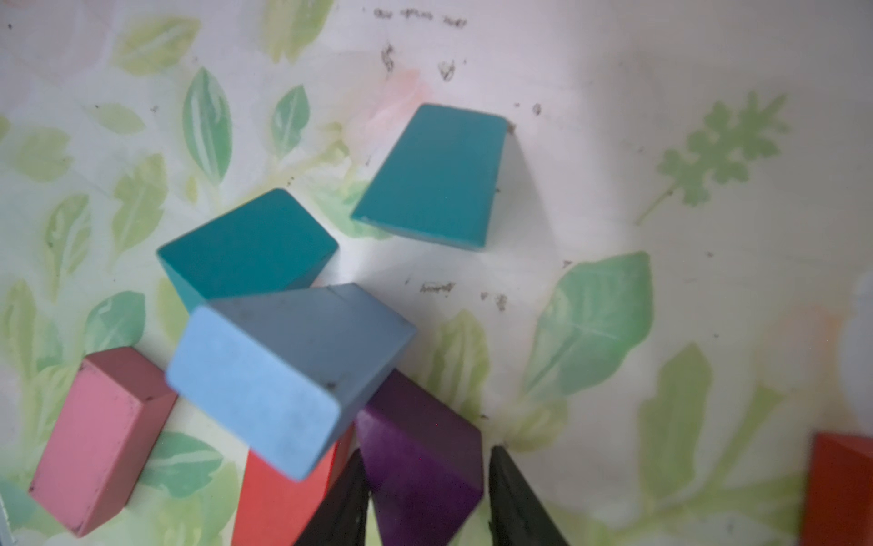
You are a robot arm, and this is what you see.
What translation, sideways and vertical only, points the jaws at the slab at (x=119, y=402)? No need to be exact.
Left 11 centimeters / up 0 centimeters
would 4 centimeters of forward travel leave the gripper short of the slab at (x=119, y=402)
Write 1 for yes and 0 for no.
0
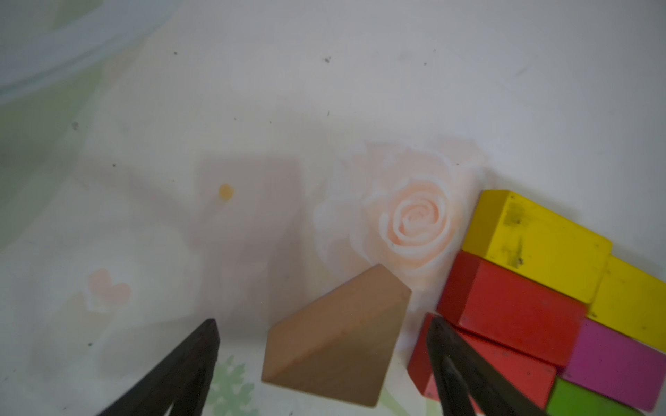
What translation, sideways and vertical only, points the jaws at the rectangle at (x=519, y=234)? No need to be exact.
Right 9 centimeters / up 3 centimeters
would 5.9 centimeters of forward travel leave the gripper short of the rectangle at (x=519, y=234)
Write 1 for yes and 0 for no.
0
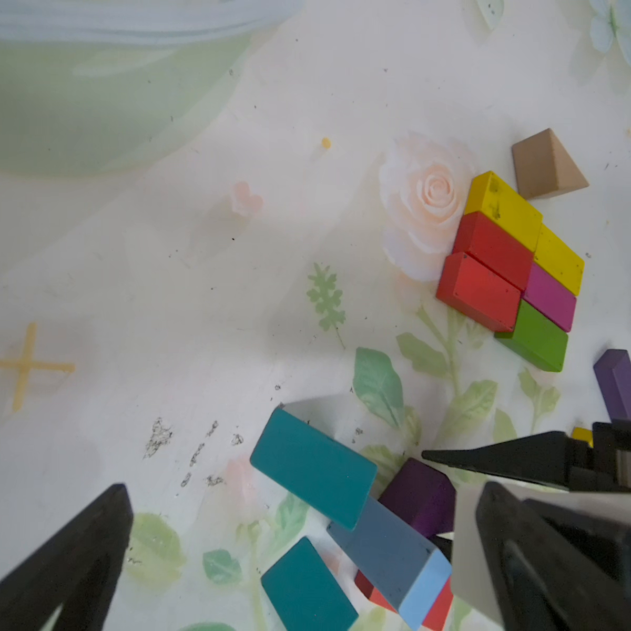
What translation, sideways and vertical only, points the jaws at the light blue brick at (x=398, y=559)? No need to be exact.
Right 4 centimeters / down 8 centimeters
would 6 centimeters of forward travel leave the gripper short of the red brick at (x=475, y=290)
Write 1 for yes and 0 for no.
1
